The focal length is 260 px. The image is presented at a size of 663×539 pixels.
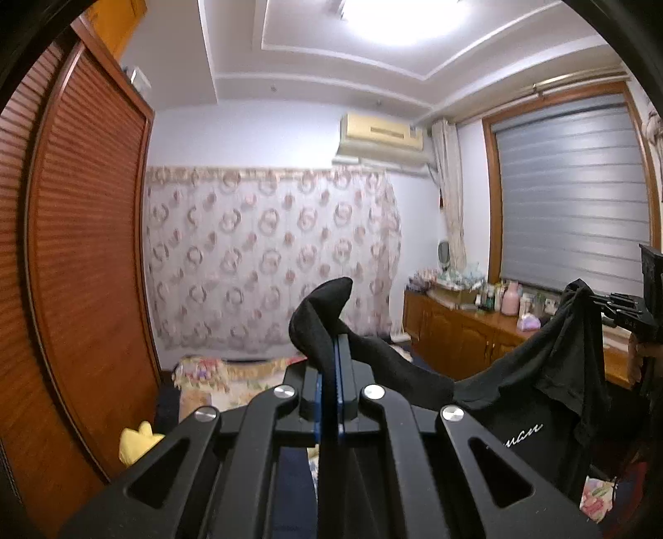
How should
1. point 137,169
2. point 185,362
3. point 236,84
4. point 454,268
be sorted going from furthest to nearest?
point 454,268 → point 236,84 → point 185,362 → point 137,169

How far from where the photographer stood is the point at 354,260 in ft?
7.47

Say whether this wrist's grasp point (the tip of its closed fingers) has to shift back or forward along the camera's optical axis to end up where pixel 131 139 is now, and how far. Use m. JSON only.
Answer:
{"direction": "forward", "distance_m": 0.578}

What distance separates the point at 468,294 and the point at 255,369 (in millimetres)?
1636

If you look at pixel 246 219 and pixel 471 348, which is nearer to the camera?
pixel 471 348

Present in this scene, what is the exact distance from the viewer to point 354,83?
5.480 feet

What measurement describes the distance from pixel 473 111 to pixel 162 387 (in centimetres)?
307.7

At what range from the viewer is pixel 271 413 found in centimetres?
6.7

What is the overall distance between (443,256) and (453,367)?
114.8 cm

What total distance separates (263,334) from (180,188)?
4.773 ft

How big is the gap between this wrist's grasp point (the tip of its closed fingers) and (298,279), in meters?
2.07

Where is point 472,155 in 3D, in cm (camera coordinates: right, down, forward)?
(133.9, -112.3, 190.8)

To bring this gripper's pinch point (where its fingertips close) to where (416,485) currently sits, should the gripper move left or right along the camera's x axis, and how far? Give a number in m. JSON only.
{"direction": "right", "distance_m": 0.020}

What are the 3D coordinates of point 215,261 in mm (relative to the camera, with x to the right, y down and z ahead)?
(-935, -119, 1947)

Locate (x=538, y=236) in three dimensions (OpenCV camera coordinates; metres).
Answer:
(1.593, -0.293, 1.427)

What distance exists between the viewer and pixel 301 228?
83.53 inches

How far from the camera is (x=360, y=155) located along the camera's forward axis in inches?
82.42

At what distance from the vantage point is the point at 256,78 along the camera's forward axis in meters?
1.51

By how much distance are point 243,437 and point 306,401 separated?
2.5cm

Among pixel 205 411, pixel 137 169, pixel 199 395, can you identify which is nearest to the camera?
pixel 205 411

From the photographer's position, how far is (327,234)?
2190 mm

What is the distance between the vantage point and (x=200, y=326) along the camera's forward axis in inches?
77.92

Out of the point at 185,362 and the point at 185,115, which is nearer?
the point at 185,362

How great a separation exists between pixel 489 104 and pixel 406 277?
75.01 inches

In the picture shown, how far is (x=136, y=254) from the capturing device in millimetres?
913

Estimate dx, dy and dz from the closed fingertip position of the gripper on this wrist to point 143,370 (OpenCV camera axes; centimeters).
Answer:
(-84.8, 39.9, 74.8)
